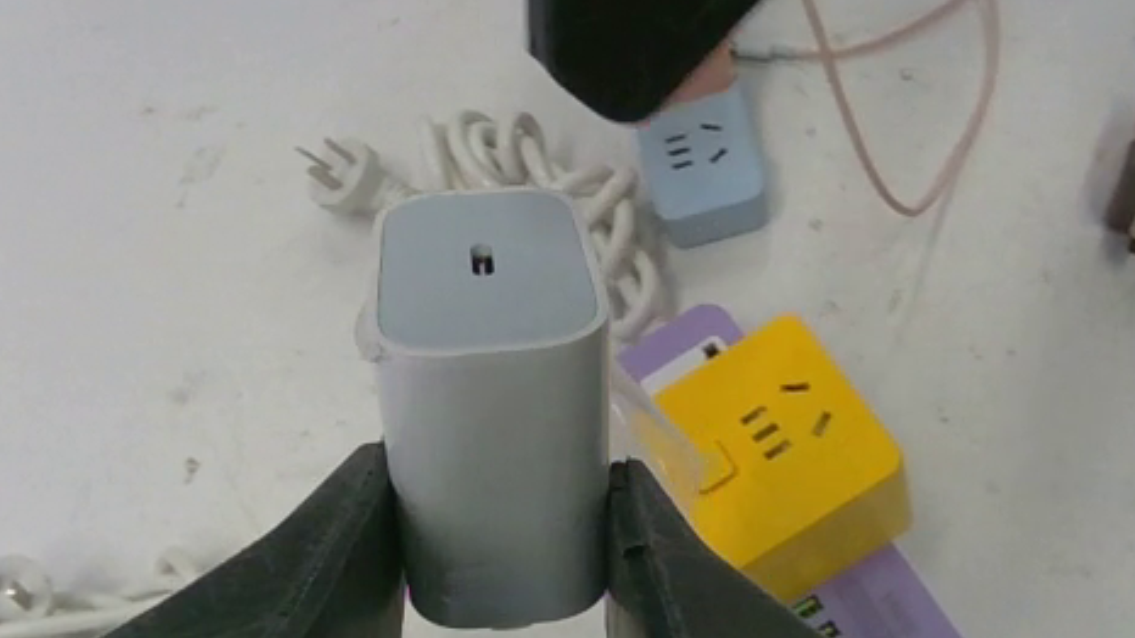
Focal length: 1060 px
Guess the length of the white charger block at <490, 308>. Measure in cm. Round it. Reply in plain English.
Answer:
Roughly 5 cm at its longest.
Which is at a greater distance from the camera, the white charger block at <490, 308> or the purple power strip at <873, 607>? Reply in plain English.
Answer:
The purple power strip is the farther one.
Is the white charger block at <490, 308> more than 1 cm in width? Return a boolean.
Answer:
true
